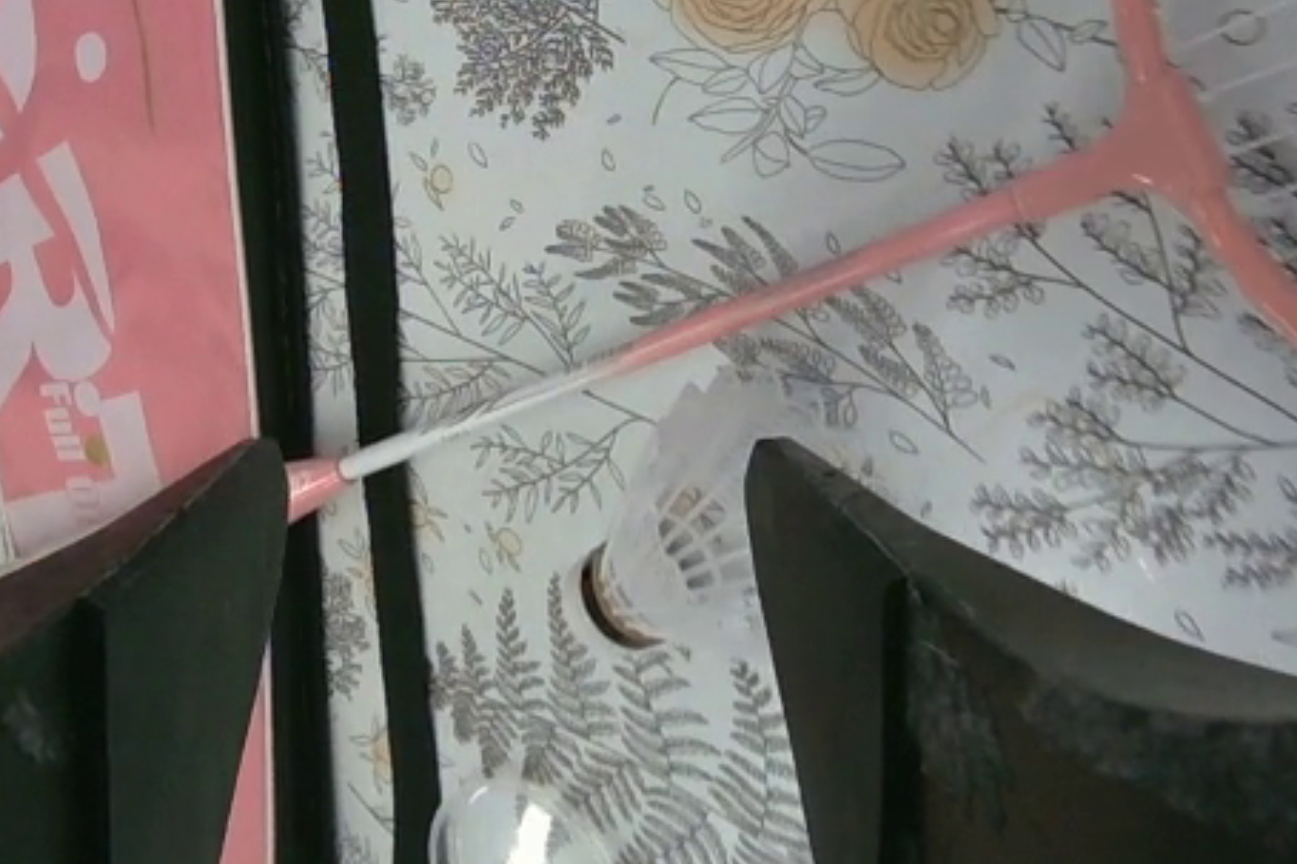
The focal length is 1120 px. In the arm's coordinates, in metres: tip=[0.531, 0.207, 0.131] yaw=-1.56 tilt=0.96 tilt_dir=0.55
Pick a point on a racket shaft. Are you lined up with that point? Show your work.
Racket shaft: pixel (882, 266)
Where the gripper would land if lowered straight down: (831, 369)
Error right in the picture ≈ 0.017 m
Error up in the picture ≈ 0.024 m
Picture right, in the arm's axes = (cos(yaw), sin(yaw)) = (cos(-1.56), sin(-1.56)) = (0.011, -1.000)
Picture up, in the arm's axes = (-sin(yaw), cos(yaw)) = (1.000, 0.011)
Move = error right × picture right + error up × picture up = 0.017 × (0.011, -1.000) + 0.024 × (1.000, 0.011) = (0.024, -0.017) m
Target = tip + move = (0.531, 0.207) + (0.024, -0.017) = (0.555, 0.190) m
Distance to move = √(0.024² + (-0.017)²) = 0.029 m
Lined up (within 0.02 m)? 0.029 ≥ 0.02, so no
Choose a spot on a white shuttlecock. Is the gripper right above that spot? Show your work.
White shuttlecock: pixel (696, 540)
Where the gripper would land if lowered straight down: (831, 369)
Error right in the picture ≈ -0.030 m
Error up in the picture ≈ -0.043 m
Picture right, in the arm's axes = (cos(yaw), sin(yaw)) = (cos(-1.56), sin(-1.56)) = (0.011, -1.000)
Picture up, in the arm's axes = (-sin(yaw), cos(yaw)) = (1.000, 0.011)
Move = error right × picture right + error up × picture up = -0.030 × (0.011, -1.000) + (-0.043) × (1.000, 0.011) = (-0.043, 0.030) m
Target = tip + move = (0.531, 0.207) + (-0.043, 0.030) = (0.488, 0.237) m
Distance to move = √((-0.043)² + 0.030²) = 0.052 m
Lined up (within 0.02 m)? 0.052 ≥ 0.02, so no
